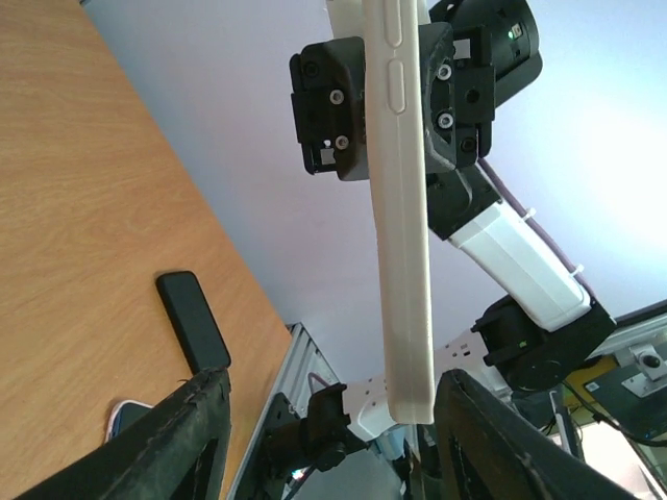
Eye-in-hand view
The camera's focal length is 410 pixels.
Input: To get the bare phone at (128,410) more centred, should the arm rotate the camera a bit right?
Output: no
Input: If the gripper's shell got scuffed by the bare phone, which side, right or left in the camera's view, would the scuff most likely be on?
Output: left
